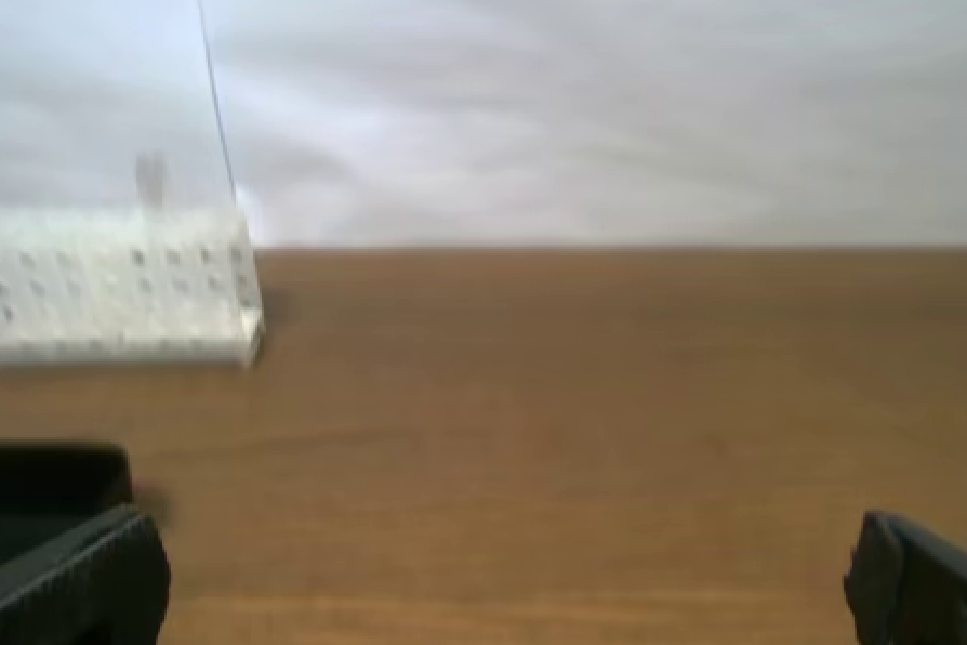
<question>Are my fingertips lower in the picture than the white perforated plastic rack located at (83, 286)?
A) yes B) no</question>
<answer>A</answer>
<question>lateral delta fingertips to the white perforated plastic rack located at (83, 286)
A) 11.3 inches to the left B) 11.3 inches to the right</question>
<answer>A</answer>
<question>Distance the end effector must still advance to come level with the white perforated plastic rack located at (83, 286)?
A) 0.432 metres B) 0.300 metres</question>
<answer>B</answer>
